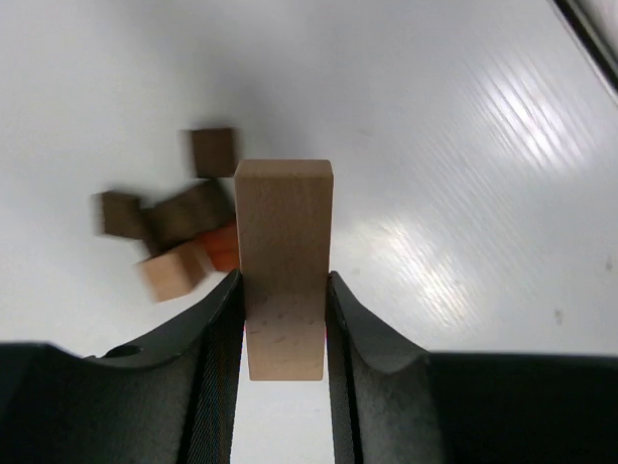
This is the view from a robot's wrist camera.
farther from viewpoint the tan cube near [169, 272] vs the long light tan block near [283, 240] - the tan cube
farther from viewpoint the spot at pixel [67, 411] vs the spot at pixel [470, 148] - the spot at pixel [470, 148]
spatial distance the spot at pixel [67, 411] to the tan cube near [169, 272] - 21 cm
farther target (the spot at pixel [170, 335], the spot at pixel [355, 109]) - the spot at pixel [355, 109]
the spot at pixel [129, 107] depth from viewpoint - 26 cm
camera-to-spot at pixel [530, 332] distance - 26 cm
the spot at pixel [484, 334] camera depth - 27 cm
